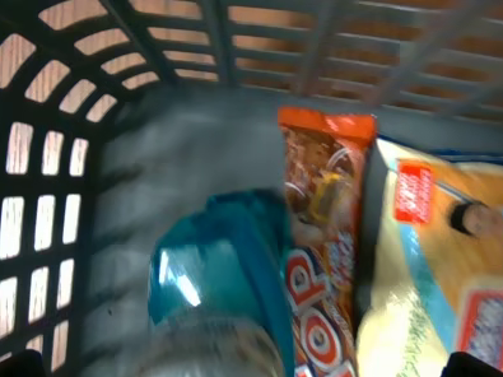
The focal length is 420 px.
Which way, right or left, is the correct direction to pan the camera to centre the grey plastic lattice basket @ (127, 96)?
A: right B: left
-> B: left
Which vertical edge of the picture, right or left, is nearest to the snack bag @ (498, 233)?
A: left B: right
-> B: right
